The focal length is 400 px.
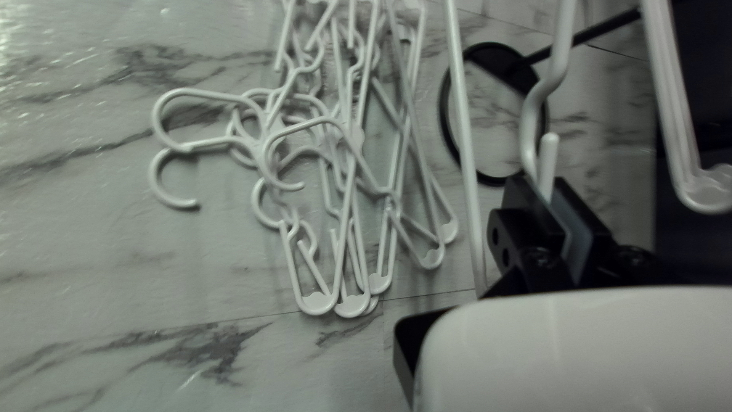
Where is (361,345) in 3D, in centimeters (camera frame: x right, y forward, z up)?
(-0.6, 38.5, -12.8)

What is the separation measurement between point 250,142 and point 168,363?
0.620 ft

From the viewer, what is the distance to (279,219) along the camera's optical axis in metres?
0.355

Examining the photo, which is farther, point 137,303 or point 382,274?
point 382,274

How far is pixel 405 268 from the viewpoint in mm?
404

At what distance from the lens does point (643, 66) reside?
1.751ft

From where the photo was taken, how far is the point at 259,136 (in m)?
0.346

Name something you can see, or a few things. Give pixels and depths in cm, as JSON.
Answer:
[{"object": "hook", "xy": [156, 120], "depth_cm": 31.7}]

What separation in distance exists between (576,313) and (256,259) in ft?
1.003

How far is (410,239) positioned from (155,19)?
290 millimetres

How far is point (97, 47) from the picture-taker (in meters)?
0.304

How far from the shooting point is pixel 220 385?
0.335 meters

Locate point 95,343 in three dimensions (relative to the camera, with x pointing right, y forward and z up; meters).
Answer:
(-0.203, 0.301, -0.099)

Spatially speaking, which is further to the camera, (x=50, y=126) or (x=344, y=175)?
(x=344, y=175)

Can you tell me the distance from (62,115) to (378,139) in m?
0.252

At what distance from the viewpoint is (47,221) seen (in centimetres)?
29.1

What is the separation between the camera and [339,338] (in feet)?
1.234

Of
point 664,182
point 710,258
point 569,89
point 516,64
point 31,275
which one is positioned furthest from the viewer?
point 710,258
